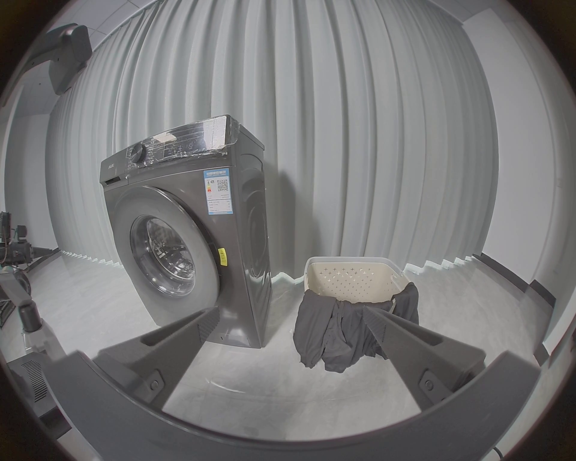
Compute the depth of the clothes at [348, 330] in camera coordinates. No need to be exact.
Estimated at 0.41 meters.
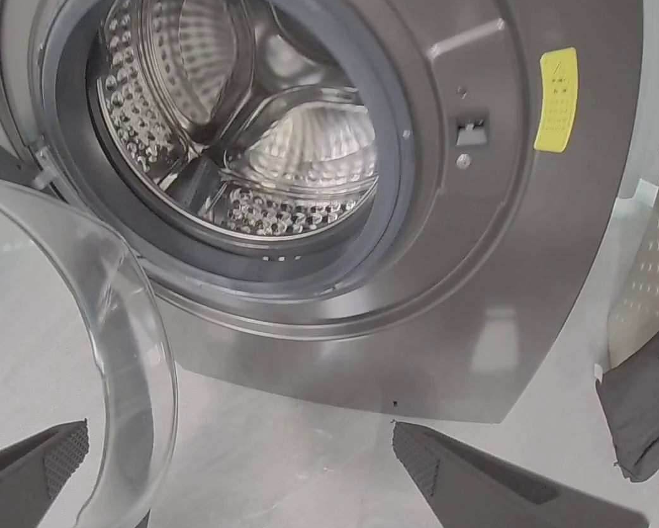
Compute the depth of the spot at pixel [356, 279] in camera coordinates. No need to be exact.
Estimated at 0.29 meters.
